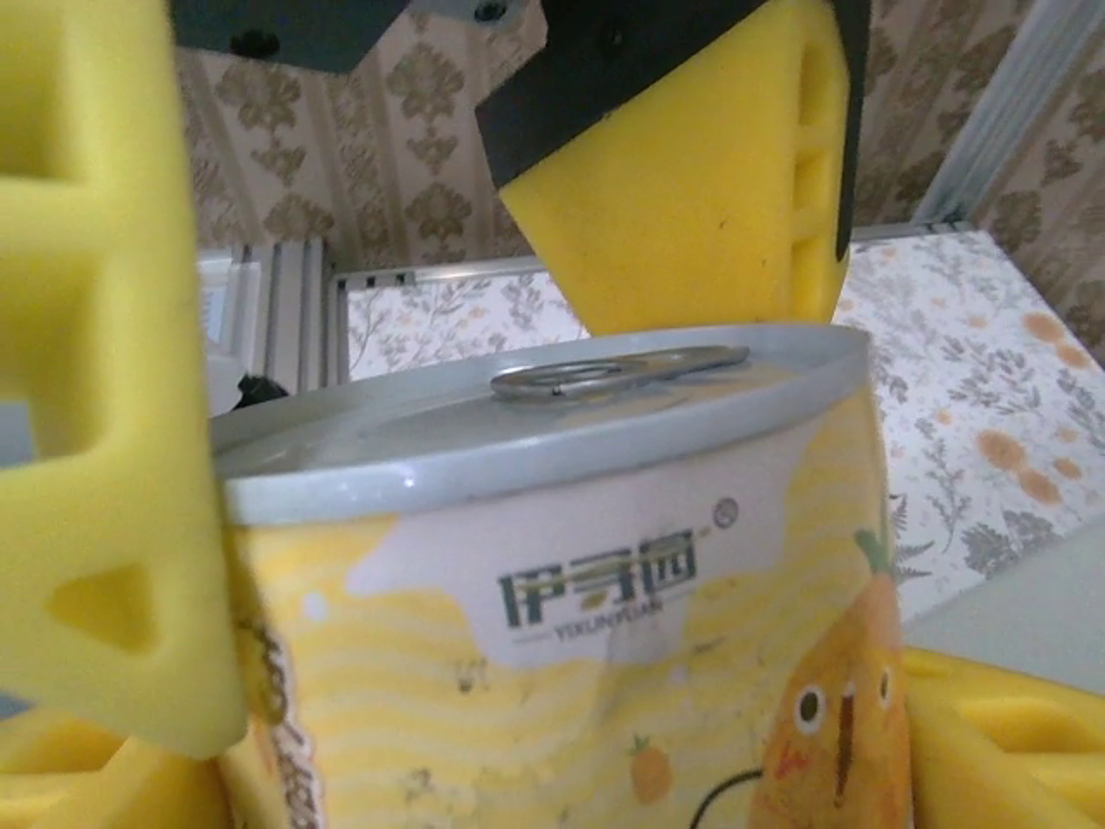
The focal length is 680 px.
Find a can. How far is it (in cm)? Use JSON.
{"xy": [558, 586], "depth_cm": 4.8}
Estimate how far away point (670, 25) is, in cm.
9.2
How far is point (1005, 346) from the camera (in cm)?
65.1
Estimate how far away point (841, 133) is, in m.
0.097
